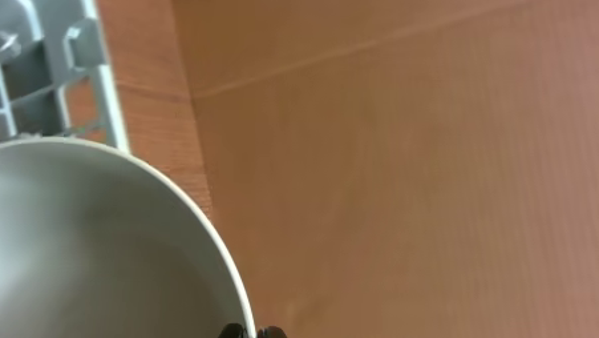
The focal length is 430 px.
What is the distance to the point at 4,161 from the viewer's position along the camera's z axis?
112 mm

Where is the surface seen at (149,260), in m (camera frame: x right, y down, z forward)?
(-0.047, 0.028, 0.128)

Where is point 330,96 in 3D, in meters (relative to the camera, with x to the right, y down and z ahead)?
(0.030, -0.075, 0.462)

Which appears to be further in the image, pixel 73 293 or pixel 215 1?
pixel 215 1

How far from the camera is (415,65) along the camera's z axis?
0.43 m

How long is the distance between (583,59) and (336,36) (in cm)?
21.4

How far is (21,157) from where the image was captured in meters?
0.11

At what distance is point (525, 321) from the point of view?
0.41 meters

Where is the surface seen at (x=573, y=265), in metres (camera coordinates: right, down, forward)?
(0.238, 0.085, 0.400)

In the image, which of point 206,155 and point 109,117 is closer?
point 109,117

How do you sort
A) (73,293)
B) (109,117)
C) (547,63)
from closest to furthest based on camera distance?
(73,293)
(109,117)
(547,63)

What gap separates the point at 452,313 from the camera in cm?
43.3

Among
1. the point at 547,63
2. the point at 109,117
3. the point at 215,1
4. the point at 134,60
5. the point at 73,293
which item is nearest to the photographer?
the point at 73,293

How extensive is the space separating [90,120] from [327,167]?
264 mm

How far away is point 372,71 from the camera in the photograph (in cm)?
44.7

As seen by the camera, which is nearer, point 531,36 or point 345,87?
point 531,36

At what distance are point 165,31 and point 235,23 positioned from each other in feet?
0.28

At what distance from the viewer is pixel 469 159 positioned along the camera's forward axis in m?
0.42

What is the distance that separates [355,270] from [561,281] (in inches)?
7.19

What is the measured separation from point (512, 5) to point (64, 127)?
38.2 centimetres

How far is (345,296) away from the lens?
468 millimetres

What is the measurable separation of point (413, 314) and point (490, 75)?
24.0cm

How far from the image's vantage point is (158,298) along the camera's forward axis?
12.7 centimetres
